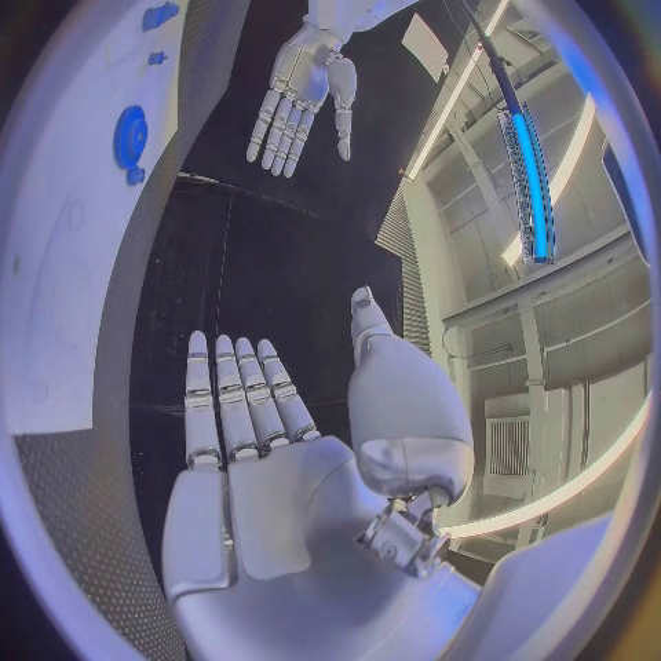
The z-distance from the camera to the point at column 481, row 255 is 177.1 centimetres.
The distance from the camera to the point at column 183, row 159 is 27.1 centimetres.
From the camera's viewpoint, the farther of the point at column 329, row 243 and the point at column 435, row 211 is the point at column 435, row 211.
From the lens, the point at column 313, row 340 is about 87.3 centimetres away.
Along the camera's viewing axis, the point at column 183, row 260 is 64.5 centimetres out.
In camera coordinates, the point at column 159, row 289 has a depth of 57.6 centimetres.
